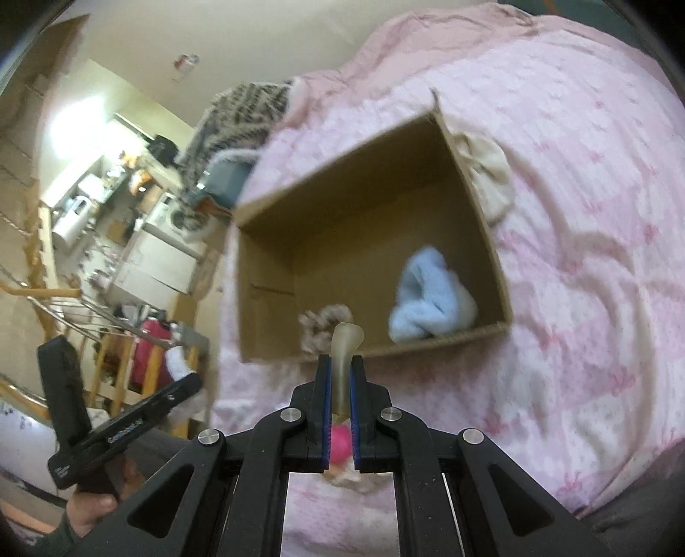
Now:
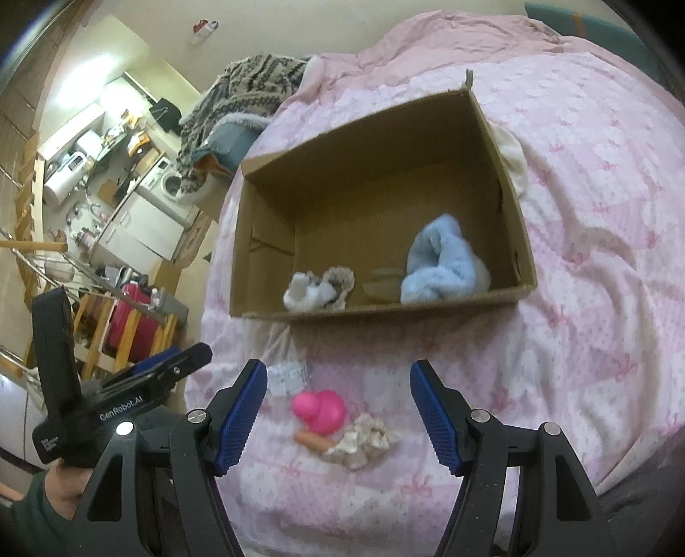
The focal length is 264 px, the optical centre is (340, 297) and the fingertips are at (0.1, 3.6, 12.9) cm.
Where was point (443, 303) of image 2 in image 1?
[428, 337]
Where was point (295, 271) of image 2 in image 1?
[297, 311]
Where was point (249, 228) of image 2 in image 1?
[249, 276]
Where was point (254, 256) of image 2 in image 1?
[257, 302]
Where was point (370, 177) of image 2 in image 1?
[357, 211]
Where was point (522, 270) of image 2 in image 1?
[502, 299]
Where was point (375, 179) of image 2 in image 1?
[362, 211]
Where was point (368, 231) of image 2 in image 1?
[360, 266]
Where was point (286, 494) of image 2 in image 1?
[305, 517]
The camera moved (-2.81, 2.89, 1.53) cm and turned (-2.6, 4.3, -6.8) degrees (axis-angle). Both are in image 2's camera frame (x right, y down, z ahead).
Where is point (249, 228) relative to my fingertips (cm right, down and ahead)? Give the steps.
Same point in image 1: (249, 276)
Lens distortion: too large to triangulate
Depth: about 30.4 cm
Right of the camera: about -11.2 cm
Down from the camera: about -8.5 cm
Offset = (right, down, depth) - fingertips = (-11.2, -8.5, 30.4) - (0.1, 3.6, 12.9) = (-11.3, -12.1, 17.5) cm
Would closing now pinch that exact spot? no
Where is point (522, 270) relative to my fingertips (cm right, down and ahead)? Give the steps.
Same point in image 1: (502, 299)
Lens distortion: too large to triangulate
Depth: about 15.7 cm
Right of the camera: about 13.2 cm
Down from the camera: about -1.9 cm
Offset = (right, down, depth) - fingertips = (13.2, -1.9, 15.7) - (0.1, 3.6, 12.9) = (13.1, -5.5, 2.8) cm
Would closing now pinch that exact spot? no
